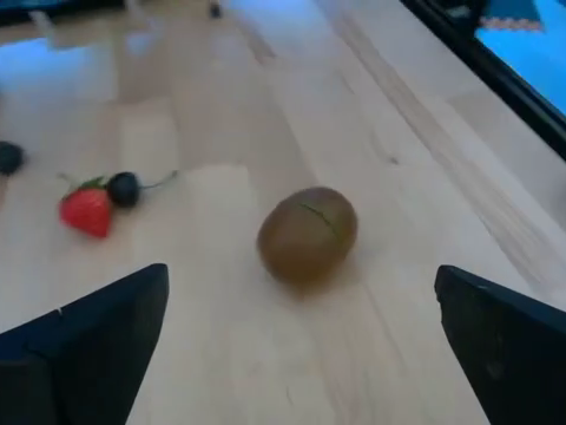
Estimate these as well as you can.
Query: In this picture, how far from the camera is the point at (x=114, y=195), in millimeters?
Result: 270 mm.
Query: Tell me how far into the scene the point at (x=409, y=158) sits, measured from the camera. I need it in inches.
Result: 12.0 in.
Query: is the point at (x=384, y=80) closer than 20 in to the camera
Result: Yes.
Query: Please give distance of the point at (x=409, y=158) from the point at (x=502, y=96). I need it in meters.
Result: 0.125 m.
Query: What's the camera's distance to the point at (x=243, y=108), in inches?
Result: 13.7 in.
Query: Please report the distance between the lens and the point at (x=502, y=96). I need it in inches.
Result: 13.8 in.
